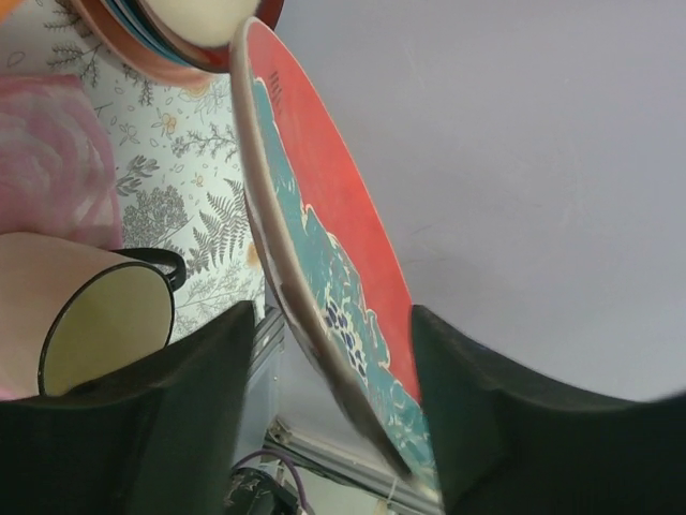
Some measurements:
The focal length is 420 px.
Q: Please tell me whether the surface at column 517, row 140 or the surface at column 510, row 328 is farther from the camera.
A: surface at column 510, row 328
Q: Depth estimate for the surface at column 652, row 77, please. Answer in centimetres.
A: 36.9
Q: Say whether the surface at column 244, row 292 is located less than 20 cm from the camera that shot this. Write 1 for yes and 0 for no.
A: 0
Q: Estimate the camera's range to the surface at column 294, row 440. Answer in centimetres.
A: 78.6
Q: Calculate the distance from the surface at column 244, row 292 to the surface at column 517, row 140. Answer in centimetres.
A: 36.4
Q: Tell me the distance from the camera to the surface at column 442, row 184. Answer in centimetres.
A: 47.8
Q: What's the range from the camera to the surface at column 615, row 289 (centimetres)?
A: 45.5
